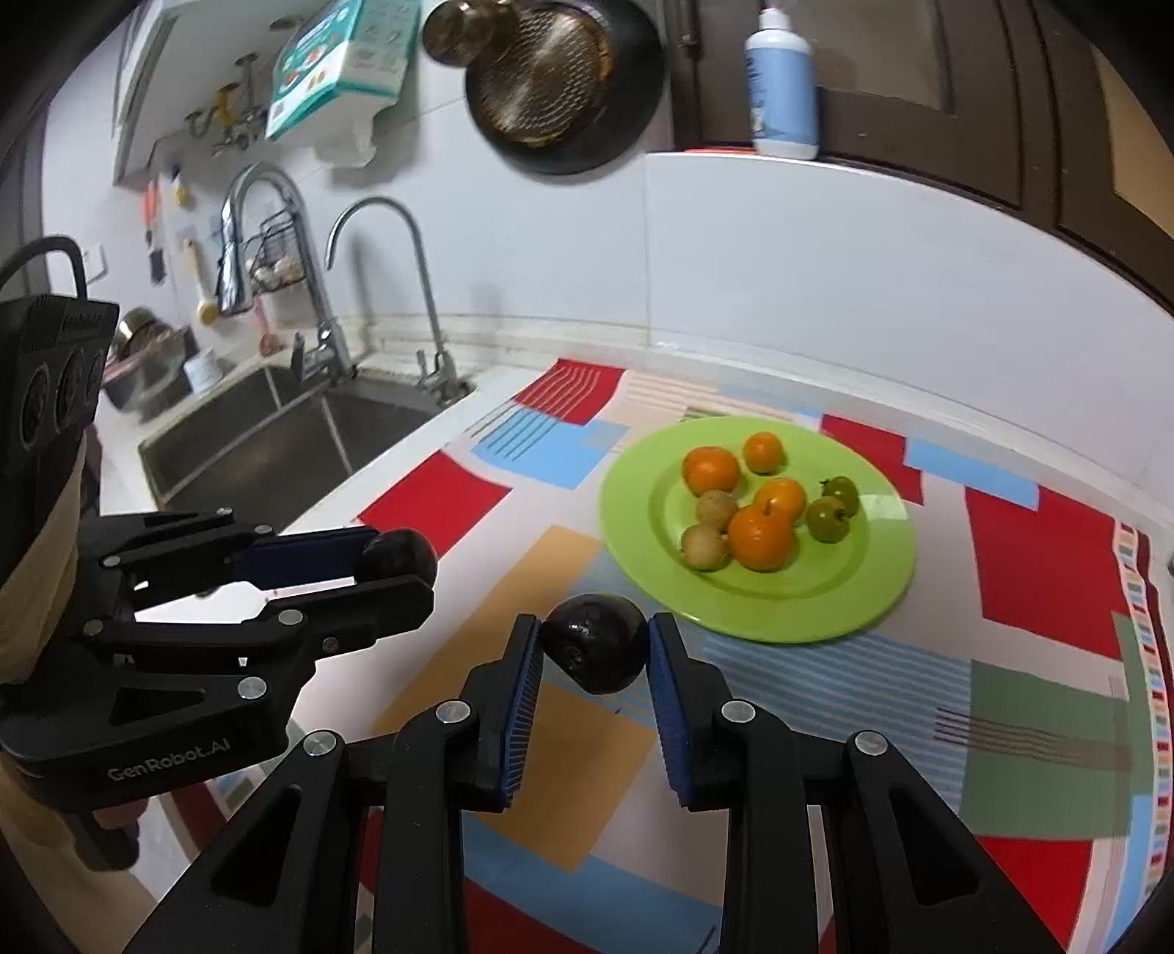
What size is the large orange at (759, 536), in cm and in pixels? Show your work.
Actual size ~ 3.4 cm
Endpoints: (743, 565), (773, 514)
Apparent size = sqrt((773 - 743)**2 + (565 - 514)**2) = 59 px
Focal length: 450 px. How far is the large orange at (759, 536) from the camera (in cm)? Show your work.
Depth = focal length * actual size / apparent size = 450 * 3.4 / 59 = 25.9 cm
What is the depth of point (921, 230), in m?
0.243
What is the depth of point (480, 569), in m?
0.283
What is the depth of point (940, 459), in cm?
32.1
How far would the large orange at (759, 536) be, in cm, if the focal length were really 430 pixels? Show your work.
Depth = focal length * actual size / apparent size = 430 * 3.4 / 59 = 24.8 cm
